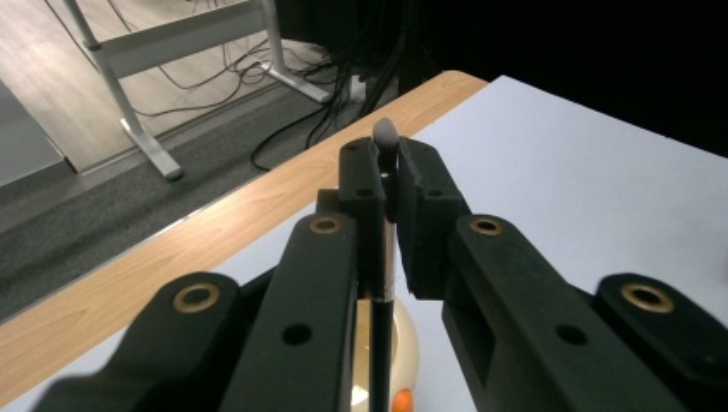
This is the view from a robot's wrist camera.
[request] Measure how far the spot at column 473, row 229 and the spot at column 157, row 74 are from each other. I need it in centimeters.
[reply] It comes to 242.7 centimeters.
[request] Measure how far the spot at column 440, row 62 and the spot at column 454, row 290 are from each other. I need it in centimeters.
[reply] It comes to 168.5 centimeters.
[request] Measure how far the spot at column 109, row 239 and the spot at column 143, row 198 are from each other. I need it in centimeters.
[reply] It comes to 20.2 centimeters.
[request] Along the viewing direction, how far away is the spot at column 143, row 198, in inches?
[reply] It's roughly 54.3 inches from the lens.
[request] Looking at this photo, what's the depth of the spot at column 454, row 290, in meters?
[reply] Depth: 0.083 meters.
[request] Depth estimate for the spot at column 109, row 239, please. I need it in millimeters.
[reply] The depth is 1239 millimeters.
